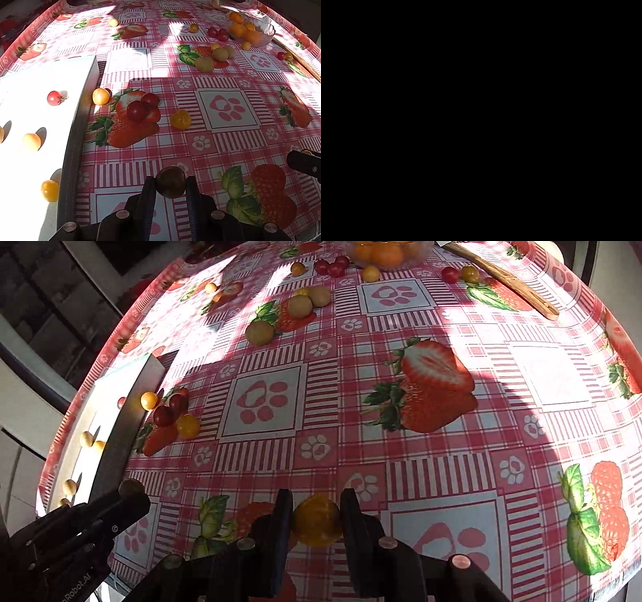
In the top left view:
How wide is the small dark brown fruit at (x=171, y=181), for grasping purposes (cm)? Just the number.
Answer: 1.9
The white tray at (x=76, y=139) or the small dark brown fruit at (x=171, y=181), farther from camera?
Answer: white tray
